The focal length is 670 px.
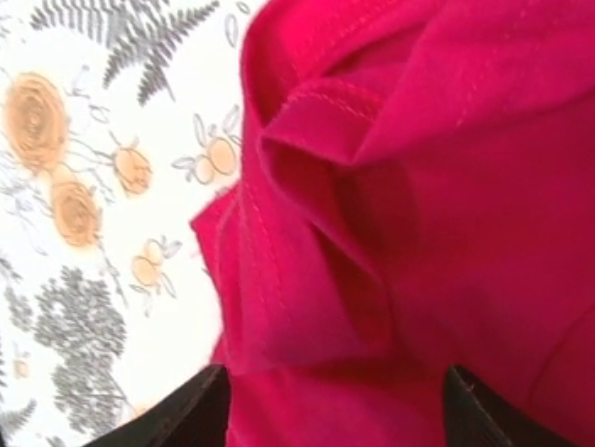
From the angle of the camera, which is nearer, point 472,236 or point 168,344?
point 472,236

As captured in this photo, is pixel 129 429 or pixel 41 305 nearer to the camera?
pixel 129 429

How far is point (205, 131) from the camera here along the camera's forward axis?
0.238m

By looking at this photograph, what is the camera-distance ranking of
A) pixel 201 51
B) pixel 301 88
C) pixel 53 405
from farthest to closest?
pixel 53 405, pixel 201 51, pixel 301 88

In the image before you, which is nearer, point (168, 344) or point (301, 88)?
point (301, 88)

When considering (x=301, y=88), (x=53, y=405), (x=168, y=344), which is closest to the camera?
(x=301, y=88)

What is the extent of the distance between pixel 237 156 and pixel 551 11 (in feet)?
0.416

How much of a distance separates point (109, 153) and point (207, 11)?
70 millimetres

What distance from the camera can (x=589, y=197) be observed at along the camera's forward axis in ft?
0.453

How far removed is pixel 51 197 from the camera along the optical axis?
287 mm

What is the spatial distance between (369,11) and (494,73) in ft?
0.113

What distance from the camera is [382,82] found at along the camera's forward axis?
0.142m

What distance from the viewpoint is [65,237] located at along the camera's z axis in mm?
287

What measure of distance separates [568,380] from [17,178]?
9.68 inches

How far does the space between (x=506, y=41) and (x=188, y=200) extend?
0.474ft

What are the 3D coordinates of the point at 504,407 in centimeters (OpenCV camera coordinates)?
(3.6, 3.2, 11.0)

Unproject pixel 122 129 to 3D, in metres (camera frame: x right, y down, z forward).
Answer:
(-0.065, -0.035, 0.259)

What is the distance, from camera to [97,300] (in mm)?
281

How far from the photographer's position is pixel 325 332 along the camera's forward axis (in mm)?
158

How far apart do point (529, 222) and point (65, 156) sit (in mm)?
200

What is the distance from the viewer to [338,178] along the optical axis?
0.157m

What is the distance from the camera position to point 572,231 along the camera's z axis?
140 millimetres

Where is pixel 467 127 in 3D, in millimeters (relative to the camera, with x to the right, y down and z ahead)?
(34, -19, 135)
